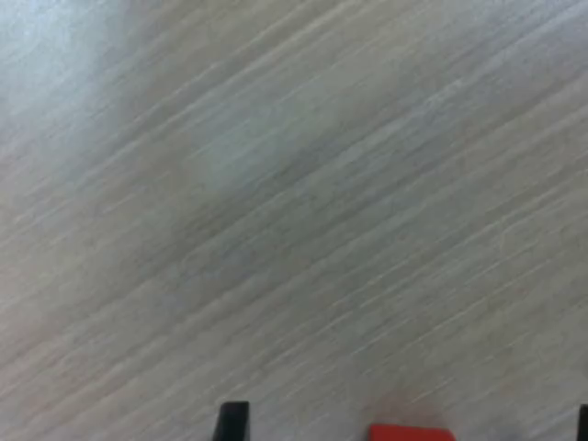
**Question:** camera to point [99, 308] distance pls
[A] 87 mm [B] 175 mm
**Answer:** B

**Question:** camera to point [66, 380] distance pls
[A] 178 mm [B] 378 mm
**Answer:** A

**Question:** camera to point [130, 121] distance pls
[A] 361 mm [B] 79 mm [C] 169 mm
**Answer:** C

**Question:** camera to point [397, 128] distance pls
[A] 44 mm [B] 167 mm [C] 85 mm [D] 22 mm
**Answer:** B

